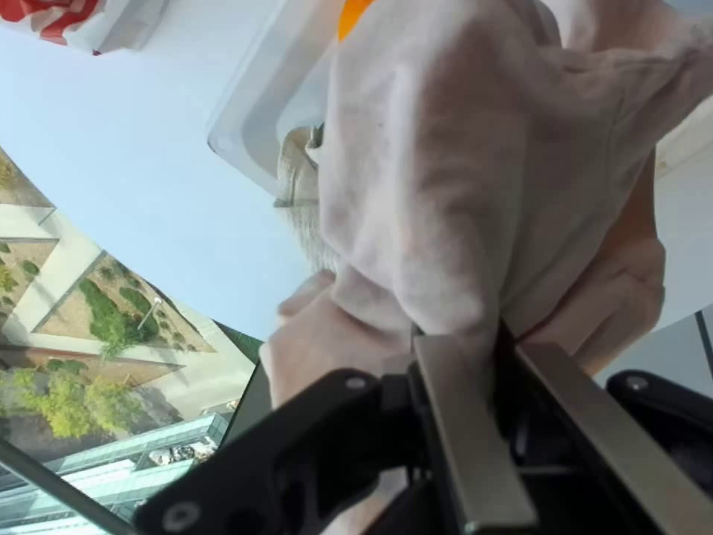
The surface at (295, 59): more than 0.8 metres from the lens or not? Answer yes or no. No.
